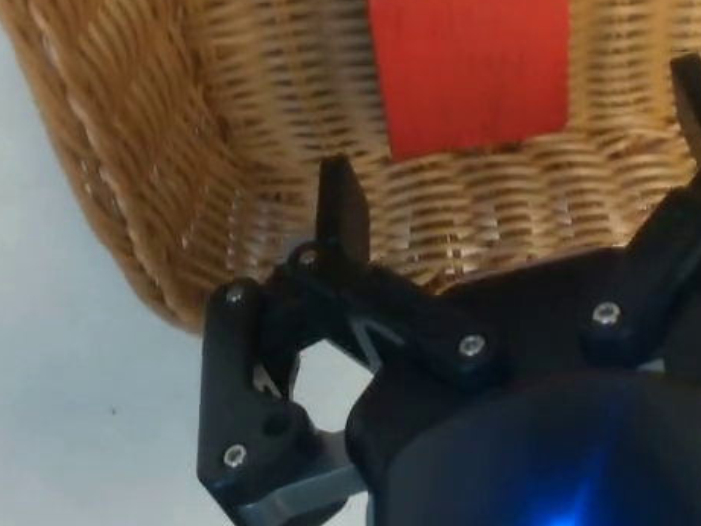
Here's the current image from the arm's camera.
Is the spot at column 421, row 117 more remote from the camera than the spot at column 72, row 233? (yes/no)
No.
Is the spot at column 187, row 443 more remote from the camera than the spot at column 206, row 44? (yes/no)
Yes.
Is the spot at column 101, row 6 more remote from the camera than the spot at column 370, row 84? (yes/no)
No.
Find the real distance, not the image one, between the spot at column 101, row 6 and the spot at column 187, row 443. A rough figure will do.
About 9 inches.
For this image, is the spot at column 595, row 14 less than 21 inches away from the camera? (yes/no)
Yes.
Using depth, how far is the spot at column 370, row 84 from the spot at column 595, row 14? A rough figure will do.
About 3 inches.
